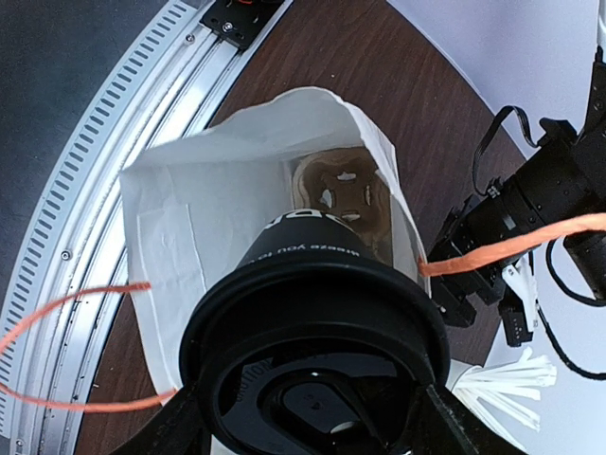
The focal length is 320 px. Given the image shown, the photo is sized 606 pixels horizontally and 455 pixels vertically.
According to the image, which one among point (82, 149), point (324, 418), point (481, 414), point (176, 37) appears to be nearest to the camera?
point (324, 418)

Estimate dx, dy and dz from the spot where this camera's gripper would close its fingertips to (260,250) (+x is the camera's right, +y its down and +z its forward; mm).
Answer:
(-17, -46, 14)

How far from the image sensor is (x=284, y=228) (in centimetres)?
13.0

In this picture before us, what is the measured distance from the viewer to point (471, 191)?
1.759ft

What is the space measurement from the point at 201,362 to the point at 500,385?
17.73 inches

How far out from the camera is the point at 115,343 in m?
0.297

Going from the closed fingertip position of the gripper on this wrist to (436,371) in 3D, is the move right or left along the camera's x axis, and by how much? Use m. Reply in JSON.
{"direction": "right", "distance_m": 0.039}

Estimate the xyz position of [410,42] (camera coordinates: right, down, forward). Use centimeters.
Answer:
(17.3, -30.7, 46.1)

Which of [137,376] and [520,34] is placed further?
[520,34]

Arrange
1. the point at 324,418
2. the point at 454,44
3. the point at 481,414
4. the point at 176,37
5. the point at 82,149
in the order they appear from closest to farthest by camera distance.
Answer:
the point at 324,418 → the point at 82,149 → the point at 176,37 → the point at 481,414 → the point at 454,44

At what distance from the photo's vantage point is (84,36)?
0.843ft

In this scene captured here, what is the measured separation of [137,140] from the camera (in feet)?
0.983

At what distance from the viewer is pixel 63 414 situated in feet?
0.861

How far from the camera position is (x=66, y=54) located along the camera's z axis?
0.822 ft

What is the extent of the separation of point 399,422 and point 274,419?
0.036 m

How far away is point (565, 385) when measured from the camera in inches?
17.58

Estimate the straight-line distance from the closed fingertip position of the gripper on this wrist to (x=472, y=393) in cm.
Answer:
46.3

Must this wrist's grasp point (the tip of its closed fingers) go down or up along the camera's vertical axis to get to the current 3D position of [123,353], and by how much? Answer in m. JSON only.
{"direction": "down", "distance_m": 0.089}

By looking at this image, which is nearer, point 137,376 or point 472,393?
point 137,376

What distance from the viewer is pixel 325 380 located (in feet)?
0.251

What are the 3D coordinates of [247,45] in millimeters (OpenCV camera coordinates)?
(-72, -214, 339)

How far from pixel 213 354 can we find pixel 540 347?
74.1cm

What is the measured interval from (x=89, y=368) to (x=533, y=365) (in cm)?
55.3

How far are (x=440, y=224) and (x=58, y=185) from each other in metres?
0.535

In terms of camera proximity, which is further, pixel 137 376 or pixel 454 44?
pixel 454 44

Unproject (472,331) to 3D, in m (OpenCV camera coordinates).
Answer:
(0.334, 0.214, 0.567)

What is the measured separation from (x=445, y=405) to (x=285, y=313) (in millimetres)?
49
